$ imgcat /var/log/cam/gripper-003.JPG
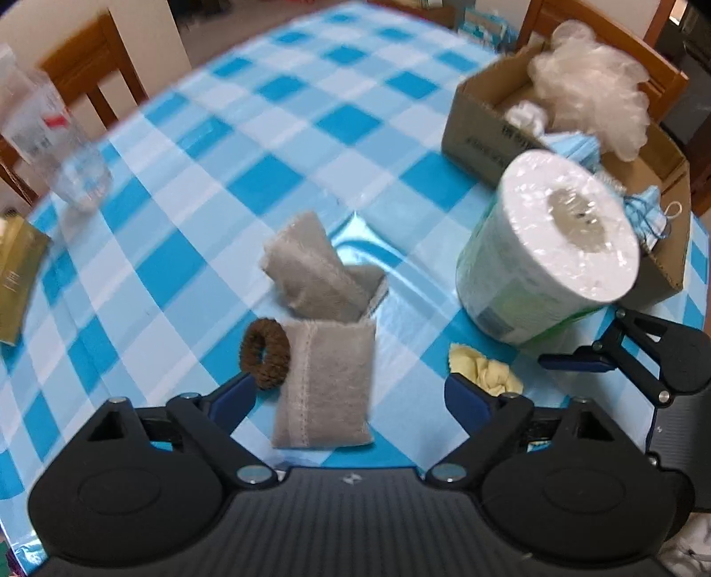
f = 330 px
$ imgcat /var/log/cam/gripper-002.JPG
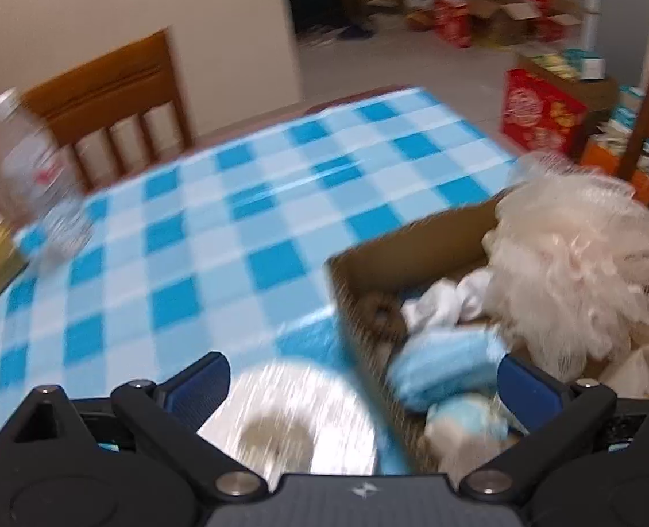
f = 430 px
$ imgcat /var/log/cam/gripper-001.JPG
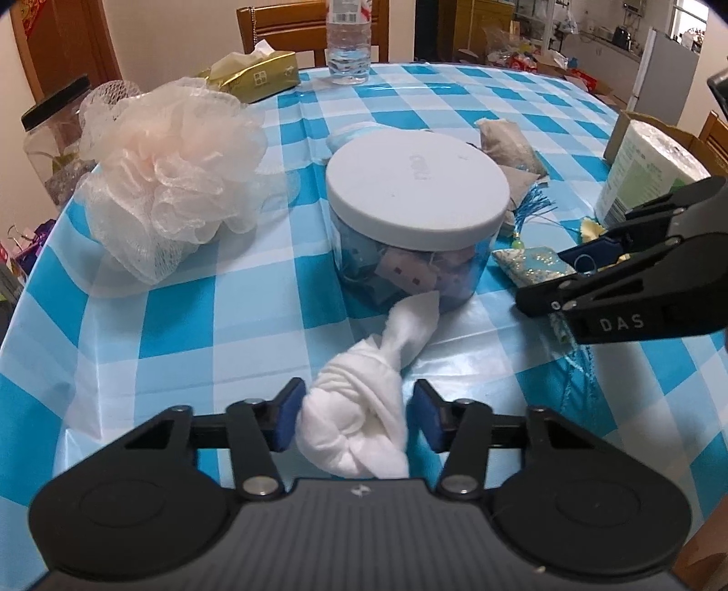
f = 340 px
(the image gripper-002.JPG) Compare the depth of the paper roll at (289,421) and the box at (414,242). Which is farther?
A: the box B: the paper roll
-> A: the box
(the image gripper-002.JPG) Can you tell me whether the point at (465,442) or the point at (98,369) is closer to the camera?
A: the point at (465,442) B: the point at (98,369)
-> A: the point at (465,442)
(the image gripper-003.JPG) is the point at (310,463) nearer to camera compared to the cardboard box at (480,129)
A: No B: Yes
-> B: Yes
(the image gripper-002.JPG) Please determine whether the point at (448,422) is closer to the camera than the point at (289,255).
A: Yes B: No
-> A: Yes
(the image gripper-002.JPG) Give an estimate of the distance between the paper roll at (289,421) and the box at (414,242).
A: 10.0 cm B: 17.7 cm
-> B: 17.7 cm
